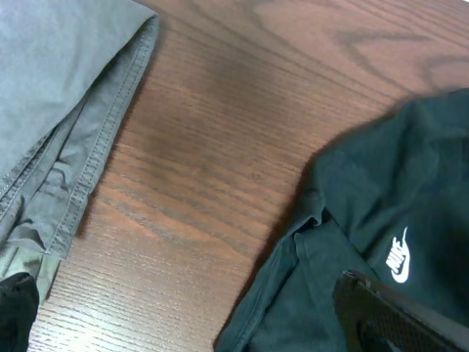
**Question:** Horizontally in the frame, is the hand to the right or left of the black fabric near (401, 191)?
**Answer:** left

**Question:** From the wrist camera's view, toward which side should the logo near (398, 260) be moved to get in line with the gripper?
**Answer:** left

**Question:** To reach the black fabric near (401, 191), which vertical direction in the picture must the logo near (398, 260) travel?
**Answer:** up

